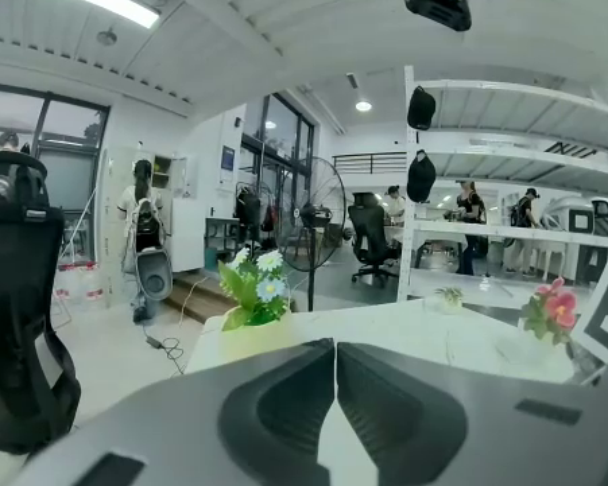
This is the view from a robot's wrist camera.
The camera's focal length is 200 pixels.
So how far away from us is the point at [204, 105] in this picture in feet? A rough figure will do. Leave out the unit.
9
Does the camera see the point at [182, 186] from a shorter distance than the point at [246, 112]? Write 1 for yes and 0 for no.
1
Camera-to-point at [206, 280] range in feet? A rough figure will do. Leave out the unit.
9
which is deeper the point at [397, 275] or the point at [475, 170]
point at [397, 275]
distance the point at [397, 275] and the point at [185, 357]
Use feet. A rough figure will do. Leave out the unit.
8
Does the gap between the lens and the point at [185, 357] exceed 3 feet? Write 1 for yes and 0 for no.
1
